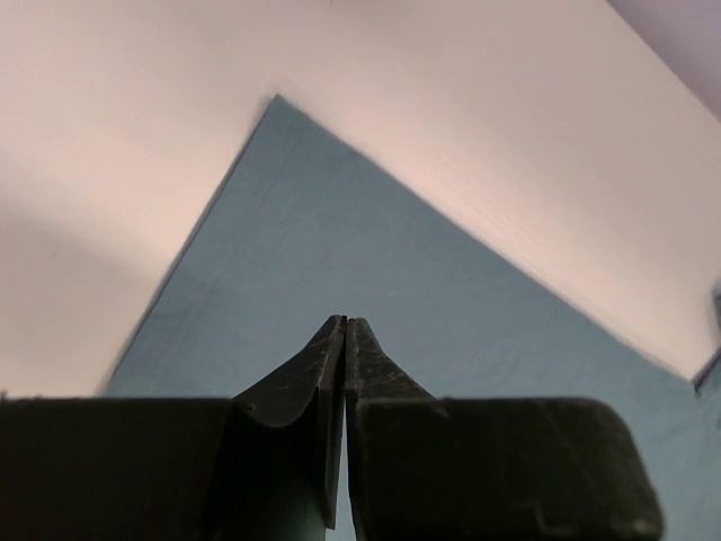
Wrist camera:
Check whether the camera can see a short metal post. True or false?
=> False.
